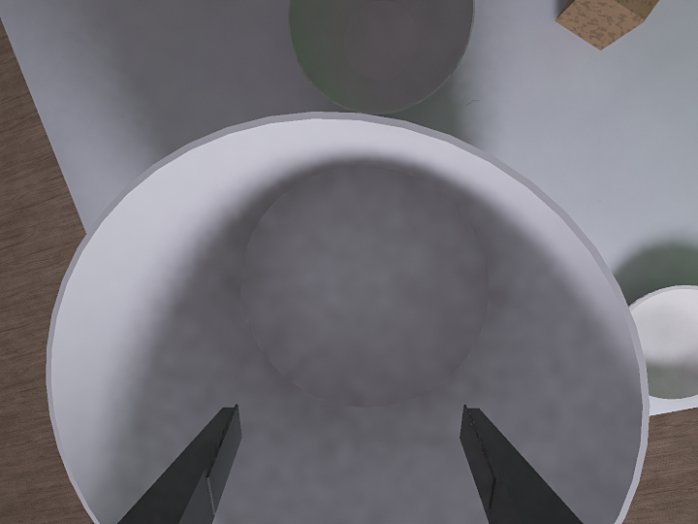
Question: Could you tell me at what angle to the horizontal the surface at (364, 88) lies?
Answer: 45 deg

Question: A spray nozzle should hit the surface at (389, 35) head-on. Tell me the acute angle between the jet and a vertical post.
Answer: 0 deg

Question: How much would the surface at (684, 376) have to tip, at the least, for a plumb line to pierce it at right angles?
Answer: 45 deg

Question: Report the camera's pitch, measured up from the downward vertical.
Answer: 12 deg

